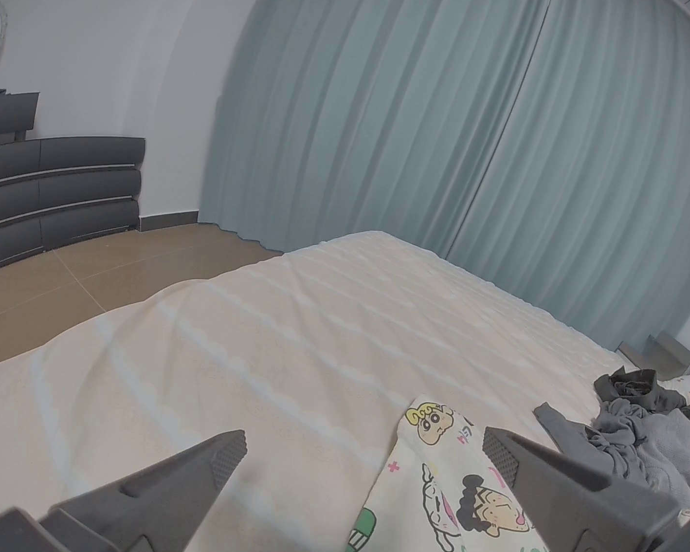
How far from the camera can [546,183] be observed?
96.9cm

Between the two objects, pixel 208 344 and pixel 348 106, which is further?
pixel 348 106

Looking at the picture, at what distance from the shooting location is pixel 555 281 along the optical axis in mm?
1048

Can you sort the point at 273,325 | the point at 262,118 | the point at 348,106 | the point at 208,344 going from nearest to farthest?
the point at 208,344 → the point at 273,325 → the point at 348,106 → the point at 262,118

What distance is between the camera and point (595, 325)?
99.8 centimetres

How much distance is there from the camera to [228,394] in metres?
0.177

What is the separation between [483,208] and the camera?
43.49 inches

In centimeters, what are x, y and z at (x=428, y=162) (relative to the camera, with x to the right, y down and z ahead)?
(39.7, -56.3, 115.4)

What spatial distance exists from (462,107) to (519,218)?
0.599m

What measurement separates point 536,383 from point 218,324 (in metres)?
0.466

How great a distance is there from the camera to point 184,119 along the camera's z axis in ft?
4.230

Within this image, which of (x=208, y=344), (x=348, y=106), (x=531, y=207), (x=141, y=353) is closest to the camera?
(x=141, y=353)

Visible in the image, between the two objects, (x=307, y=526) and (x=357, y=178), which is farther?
(x=357, y=178)

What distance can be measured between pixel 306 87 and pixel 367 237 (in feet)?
3.416

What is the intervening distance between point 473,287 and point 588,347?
50.6cm

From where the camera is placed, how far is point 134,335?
7.58 inches

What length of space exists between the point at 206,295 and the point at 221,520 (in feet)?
0.815

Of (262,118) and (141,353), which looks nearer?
(141,353)

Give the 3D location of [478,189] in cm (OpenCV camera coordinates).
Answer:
(62.5, -42.9, 108.9)

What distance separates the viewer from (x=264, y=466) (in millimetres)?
134

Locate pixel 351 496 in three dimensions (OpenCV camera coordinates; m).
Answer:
(0.002, 0.143, 0.128)

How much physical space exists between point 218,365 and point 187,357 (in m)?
0.030

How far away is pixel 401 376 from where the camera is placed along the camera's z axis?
25.9cm
